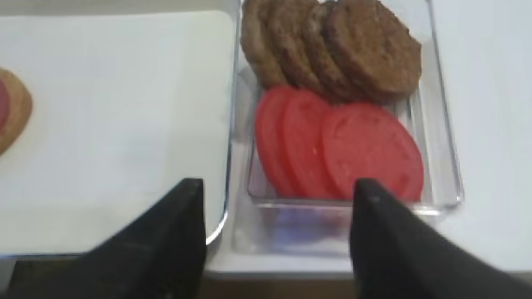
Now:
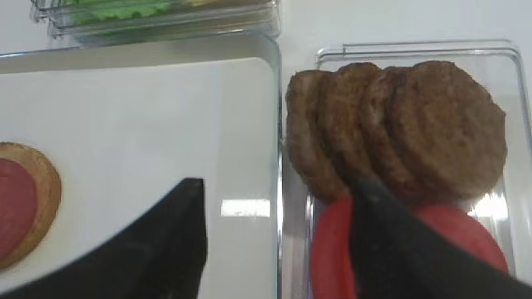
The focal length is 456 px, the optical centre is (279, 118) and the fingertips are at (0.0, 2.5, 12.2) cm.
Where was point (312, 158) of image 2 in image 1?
[261, 48]
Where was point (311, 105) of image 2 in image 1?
[262, 13]
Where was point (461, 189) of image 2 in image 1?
[382, 86]
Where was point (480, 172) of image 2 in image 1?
[399, 79]
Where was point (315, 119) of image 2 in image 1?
[265, 24]
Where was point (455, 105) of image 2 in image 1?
[380, 30]
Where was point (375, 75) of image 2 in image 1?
[316, 5]
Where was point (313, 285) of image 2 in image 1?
[257, 139]
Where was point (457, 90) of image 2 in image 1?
[382, 20]
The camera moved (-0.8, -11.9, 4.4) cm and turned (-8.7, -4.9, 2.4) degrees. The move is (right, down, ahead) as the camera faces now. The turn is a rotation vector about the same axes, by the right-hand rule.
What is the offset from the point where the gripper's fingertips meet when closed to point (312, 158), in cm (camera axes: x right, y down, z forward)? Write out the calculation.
In image 1: (261, 48)
Lens distortion: small
Corrected for the turn = (261, 48) rotated by (8.7, 4.9, -2.4) degrees = (296, -25)
Parallax in y = -25 - 158 = -183 px
Pixels from centre = -25 - 118 = -143 px
Depth = (focal length * move down - pixels from centre * move ahead) / parallax = (456 * (-11.9) - (-143) * 4.4) / (-183) = (-5426.4 - (-629.2)) / (-183) = -4797.2 / (-183) = 26.2 cm
Right of the camera = (x - centre x) * depth / focal length = (312 - 279) * 26.2 / 456 = 1.9 cm
Down from the camera = (y - centre y) * depth / focal length = (158 - 118) * 26.2 / 456 = 2.3 cm
From the fingertips = (right, down, depth) - fingertips = (1.9, 2.3, 26.2) - (0.0, 2.5, 12.2) = (1.9, -0.2, 14.0) cm
Between the fingers? no
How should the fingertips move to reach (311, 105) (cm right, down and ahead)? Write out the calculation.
In image 1: (262, 13)
Lens distortion: small
Corrected for the turn = (262, 13) rotated by (8.7, 4.9, -2.4) degrees = (295, -63)
Parallax in y = -63 - 105 = -168 px
Pixels from centre = -63 - 118 = -181 px
Depth = (focal length * move down - pixels from centre * move ahead) / parallax = (456 * (-11.9) - (-181) * 4.4) / (-168) = (-5426.4 - (-796.4)) / (-168) = -4630 / (-168) = 27.6 cm
Right of the camera = (x - centre x) * depth / focal length = (311 - 279) * 27.6 / 456 = 1.9 cm
Down from the camera = (y - centre y) * depth / focal length = (105 - 118) * 27.6 / 456 = -0.8 cm
From the fingertips = (right, down, depth) - fingertips = (1.9, -0.8, 27.6) - (0.0, 2.5, 12.2) = (1.9, -3.3, 15.4) cm
Between the fingers? no
